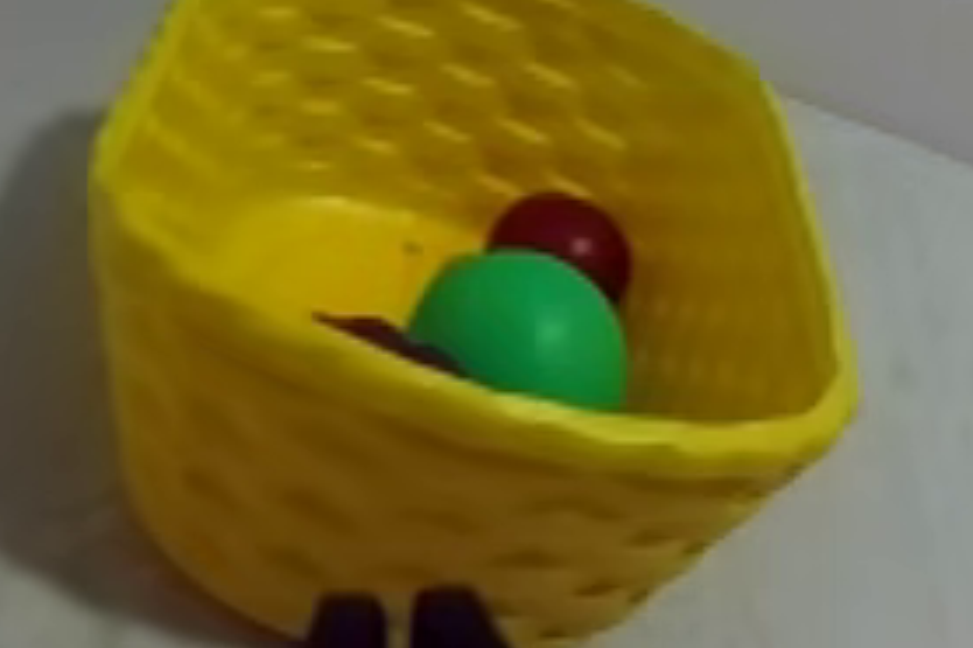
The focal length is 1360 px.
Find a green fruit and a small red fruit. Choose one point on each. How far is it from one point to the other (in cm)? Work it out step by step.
Green fruit: at (519, 316), depth ≈ 34.2 cm
Small red fruit: at (551, 211), depth ≈ 41.3 cm
Offset in the image plane ≈ 3.6 cm
Depth offset = 41.3 - 34.2 = 7.1 cm
Straight-line distance = √(offset in the image plane² + depth offset²) = √(3.6² + 7.1²) = 8.0 cm
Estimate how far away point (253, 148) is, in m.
0.417
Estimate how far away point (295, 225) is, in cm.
42.1
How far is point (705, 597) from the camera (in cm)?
32.7
